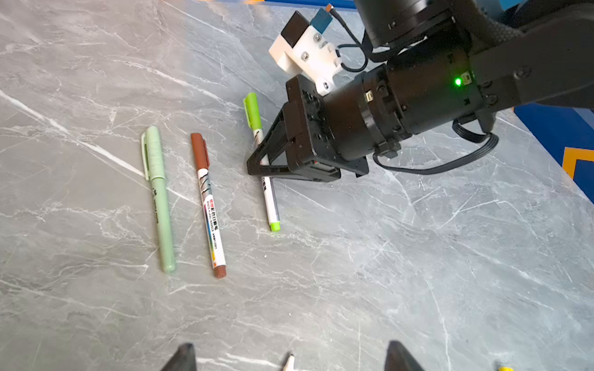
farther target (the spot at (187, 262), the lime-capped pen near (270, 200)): lime-capped pen near (270, 200)
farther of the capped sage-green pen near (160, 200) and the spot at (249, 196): spot at (249, 196)
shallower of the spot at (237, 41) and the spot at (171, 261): spot at (171, 261)
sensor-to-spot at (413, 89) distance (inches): 8.1
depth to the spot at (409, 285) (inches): 12.5
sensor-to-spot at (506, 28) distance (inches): 6.4
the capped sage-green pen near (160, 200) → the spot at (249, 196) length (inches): 3.3
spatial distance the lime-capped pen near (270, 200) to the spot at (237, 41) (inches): 9.7
